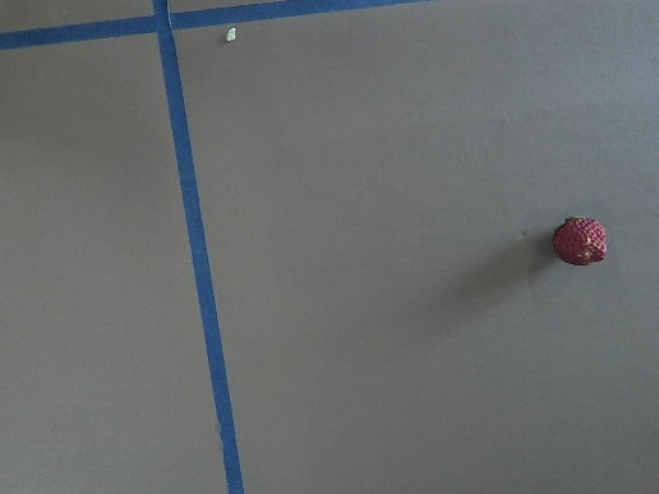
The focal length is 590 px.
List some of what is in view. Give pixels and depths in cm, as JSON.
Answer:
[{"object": "strawberry", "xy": [581, 240], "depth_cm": 35.7}]

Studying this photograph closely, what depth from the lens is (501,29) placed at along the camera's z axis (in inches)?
14.61

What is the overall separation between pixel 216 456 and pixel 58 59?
10.31 inches

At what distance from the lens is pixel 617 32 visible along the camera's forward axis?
0.38m

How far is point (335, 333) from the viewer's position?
379 mm

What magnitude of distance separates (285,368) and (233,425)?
0.05m

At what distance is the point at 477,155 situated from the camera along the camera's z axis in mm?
377

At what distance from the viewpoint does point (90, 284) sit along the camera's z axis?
0.36m

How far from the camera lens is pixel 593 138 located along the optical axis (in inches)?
15.06

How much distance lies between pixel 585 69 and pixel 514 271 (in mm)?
136

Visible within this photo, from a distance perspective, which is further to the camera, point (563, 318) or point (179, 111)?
point (563, 318)

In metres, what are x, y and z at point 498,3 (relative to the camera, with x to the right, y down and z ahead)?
(0.106, -0.153, 0.369)

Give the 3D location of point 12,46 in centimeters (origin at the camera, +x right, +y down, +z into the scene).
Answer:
(-18.7, -11.8, 34.6)

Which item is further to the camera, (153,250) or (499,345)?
(499,345)

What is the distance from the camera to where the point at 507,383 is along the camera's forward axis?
392 mm

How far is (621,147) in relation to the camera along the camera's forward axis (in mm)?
385

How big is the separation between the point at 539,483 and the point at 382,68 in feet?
0.96
